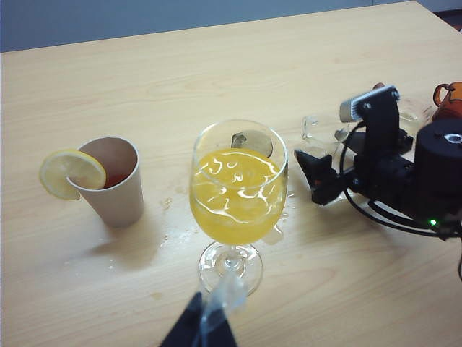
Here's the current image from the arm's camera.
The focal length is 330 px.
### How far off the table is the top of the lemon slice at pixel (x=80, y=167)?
0.112 m

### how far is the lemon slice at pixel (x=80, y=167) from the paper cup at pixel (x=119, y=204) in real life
0.055 m

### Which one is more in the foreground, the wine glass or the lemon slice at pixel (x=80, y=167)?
the wine glass

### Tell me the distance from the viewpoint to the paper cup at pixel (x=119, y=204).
0.358 m

